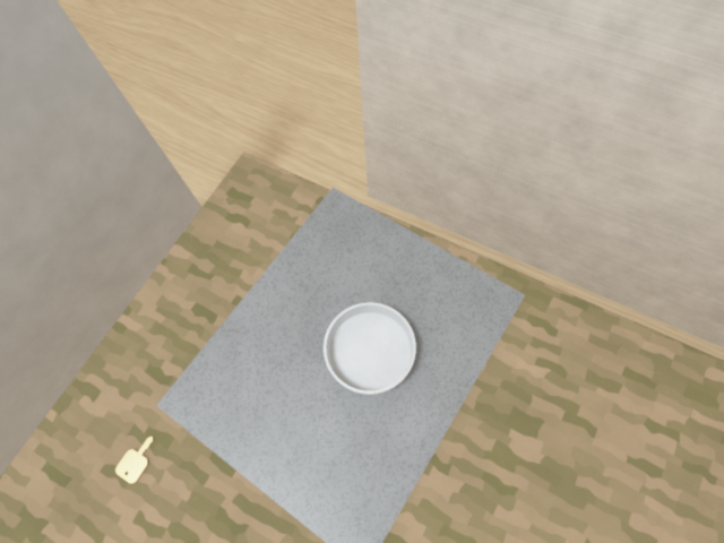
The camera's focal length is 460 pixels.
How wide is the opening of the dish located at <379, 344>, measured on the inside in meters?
0.093
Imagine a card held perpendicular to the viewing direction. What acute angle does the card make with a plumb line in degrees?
67
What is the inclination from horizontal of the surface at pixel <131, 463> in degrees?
0
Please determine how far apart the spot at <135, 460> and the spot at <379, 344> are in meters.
0.281
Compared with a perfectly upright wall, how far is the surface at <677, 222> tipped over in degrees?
0
